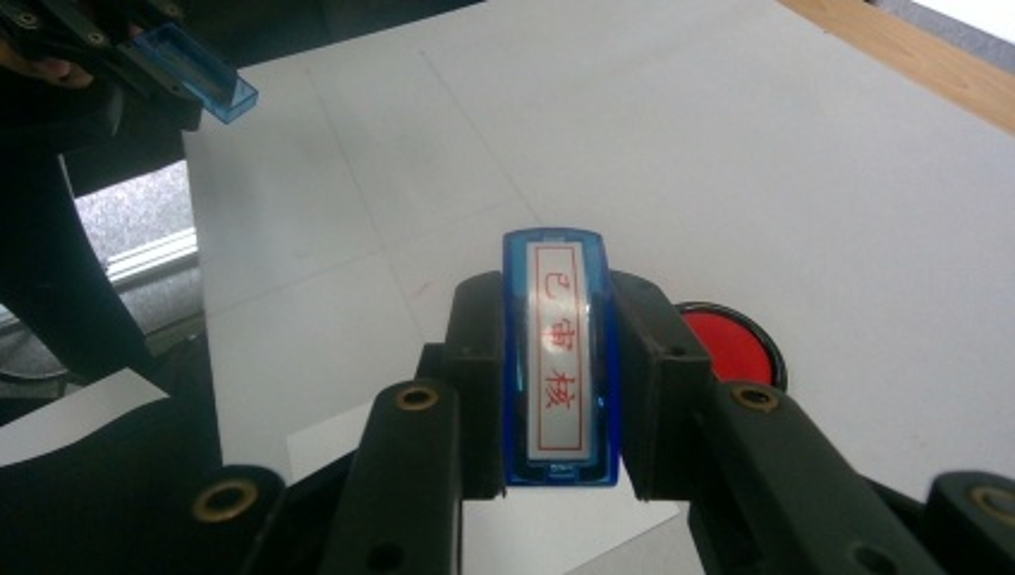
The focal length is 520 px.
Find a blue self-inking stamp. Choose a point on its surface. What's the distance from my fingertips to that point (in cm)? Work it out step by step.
Where the fingertips would meet: at (547, 317), depth ≈ 11.2 cm
Blue self-inking stamp: at (561, 394), depth ≈ 8.9 cm
Ahead = object depth − fingertip depth = 8.9 − 11.2 = -2.3 cm
Right of the fingertips ≈ 0.1 cm
Down from the fingertips ≈ 1.2 cm
Total distance = √(ahead² + right² + down²) = √((-2.3)² + 0.1² + 1.2²) = 2.6 cm
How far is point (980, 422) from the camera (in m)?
0.228
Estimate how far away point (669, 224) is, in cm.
31.0
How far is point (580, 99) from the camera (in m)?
0.386
